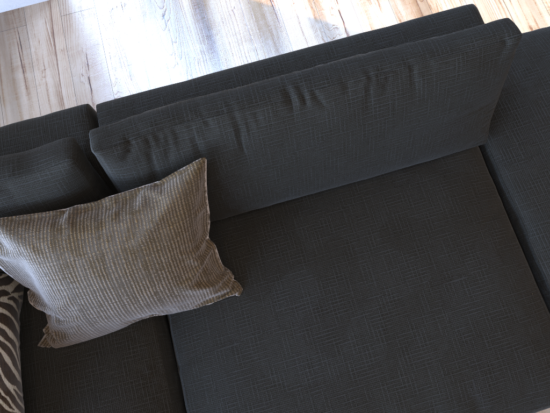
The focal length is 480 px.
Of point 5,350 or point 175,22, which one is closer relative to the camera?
point 5,350

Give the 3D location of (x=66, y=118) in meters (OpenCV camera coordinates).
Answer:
(-0.49, -0.22, 1.12)

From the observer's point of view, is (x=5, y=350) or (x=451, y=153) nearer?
(x=5, y=350)

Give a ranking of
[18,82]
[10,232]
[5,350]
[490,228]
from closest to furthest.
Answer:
1. [10,232]
2. [5,350]
3. [490,228]
4. [18,82]

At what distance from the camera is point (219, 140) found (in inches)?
40.4

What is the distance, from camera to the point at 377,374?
1.13 m

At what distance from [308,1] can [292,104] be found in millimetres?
1051

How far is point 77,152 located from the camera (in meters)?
0.99

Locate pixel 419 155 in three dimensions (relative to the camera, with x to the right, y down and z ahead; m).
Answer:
(0.36, -0.15, 1.20)

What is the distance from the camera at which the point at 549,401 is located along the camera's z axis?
1138 millimetres

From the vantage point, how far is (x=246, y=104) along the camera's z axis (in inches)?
39.6

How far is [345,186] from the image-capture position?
1.28 m

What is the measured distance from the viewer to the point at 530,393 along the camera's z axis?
44.6 inches

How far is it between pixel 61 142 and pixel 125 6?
1142 mm

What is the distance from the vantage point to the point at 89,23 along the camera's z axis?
1.88 meters

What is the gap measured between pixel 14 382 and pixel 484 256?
1.16 meters

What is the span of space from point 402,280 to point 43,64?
1.56 metres

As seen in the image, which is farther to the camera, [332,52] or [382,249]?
[382,249]

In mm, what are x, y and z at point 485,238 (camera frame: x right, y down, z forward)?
(543, 63, 1227)

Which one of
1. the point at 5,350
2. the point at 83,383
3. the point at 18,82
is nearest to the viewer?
the point at 5,350

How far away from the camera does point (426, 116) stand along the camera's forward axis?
1099 mm

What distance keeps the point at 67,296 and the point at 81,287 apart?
0.04 m

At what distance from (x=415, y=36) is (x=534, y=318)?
0.75m
